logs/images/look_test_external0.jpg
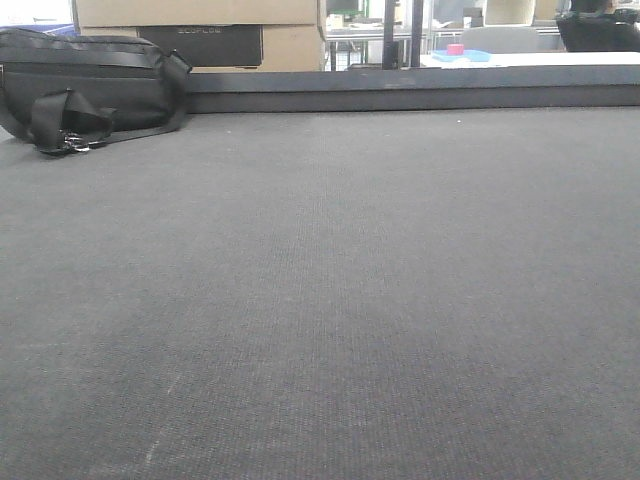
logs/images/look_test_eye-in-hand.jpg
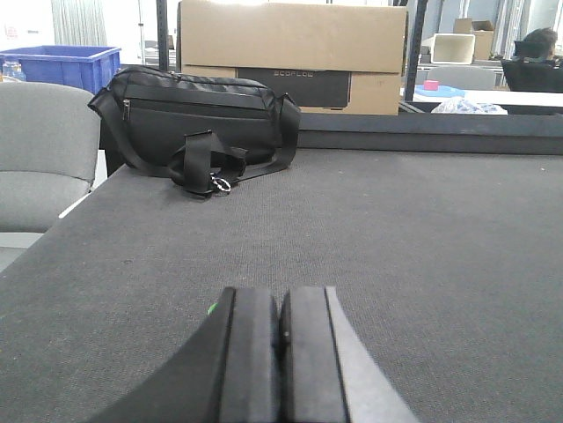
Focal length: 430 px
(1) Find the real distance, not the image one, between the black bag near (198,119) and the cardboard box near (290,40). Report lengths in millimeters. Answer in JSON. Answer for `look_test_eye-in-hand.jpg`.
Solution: {"value_mm": 270}
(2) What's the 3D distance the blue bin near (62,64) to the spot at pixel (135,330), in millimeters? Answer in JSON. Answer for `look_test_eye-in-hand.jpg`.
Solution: {"value_mm": 1189}
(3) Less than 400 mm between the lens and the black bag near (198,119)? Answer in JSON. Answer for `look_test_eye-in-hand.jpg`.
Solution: {"value": false}
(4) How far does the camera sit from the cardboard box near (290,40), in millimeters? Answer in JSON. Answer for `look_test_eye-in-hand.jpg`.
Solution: {"value_mm": 861}
